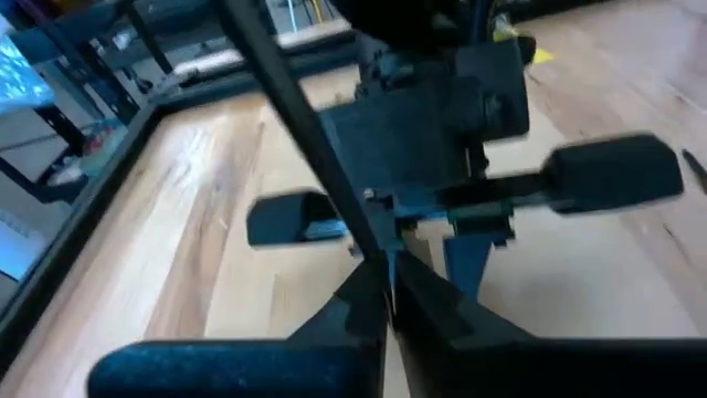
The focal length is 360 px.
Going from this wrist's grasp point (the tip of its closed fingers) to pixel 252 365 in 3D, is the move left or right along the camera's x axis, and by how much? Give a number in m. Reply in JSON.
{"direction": "left", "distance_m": 0.020}

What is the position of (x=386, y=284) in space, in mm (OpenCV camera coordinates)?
(7, 19, 82)

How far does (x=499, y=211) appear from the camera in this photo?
0.160 meters

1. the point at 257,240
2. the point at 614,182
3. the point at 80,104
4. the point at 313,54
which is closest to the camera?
the point at 614,182

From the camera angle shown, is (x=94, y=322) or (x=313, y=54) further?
(x=313, y=54)

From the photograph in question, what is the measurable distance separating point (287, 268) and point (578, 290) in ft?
0.589

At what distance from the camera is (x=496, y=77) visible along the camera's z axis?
133 millimetres

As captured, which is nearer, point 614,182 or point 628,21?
point 614,182

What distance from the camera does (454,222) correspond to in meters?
0.163

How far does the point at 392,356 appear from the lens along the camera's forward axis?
19.3cm

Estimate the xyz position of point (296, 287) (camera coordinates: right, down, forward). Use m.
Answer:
(-0.040, 0.057, 0.240)

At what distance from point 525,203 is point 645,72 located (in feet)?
0.814

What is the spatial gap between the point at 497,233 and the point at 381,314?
11.1cm

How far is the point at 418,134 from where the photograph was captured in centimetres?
11.6

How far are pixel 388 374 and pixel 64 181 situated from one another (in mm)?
2032

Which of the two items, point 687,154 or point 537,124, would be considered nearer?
point 687,154

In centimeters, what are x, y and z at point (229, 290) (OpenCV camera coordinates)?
(-9.0, 6.2, 25.2)

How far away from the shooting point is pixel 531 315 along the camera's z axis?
0.190 meters

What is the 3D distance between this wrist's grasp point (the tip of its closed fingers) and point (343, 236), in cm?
7.5

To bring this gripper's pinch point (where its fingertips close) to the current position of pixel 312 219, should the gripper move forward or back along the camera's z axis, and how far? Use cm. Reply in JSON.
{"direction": "forward", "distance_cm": 7.5}

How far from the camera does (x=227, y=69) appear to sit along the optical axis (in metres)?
0.491

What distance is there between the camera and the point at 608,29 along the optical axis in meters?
0.362

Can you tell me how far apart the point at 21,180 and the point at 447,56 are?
87.72 inches

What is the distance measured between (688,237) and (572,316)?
0.277ft

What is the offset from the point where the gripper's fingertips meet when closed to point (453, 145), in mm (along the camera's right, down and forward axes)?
(23, -38, 12)

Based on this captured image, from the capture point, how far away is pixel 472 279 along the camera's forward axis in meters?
0.169

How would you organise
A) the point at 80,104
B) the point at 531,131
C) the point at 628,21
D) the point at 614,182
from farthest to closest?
the point at 80,104 > the point at 628,21 > the point at 531,131 > the point at 614,182
